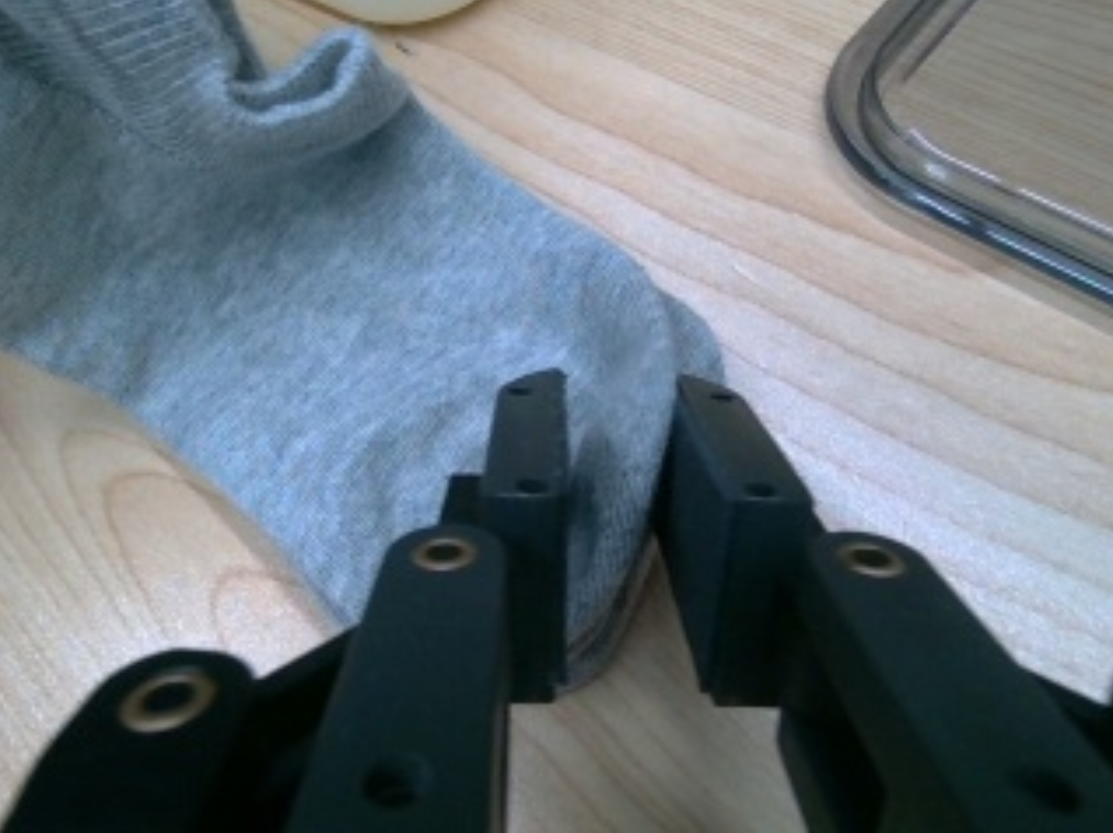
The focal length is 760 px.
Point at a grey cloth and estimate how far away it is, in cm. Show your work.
Position in the image: (215, 229)
Edge pixels: (161, 438), (400, 85)
Size in the image = sqrt((400 - 161)^2 + (438 - 85)^2) = 426 px
Real size ≈ 7.2 cm
Depth = focal length * real size / size in the image = 760 * 7.2 / 426 = 12.8 cm
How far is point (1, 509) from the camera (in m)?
0.132
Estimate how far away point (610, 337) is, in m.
0.107
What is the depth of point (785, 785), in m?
0.099
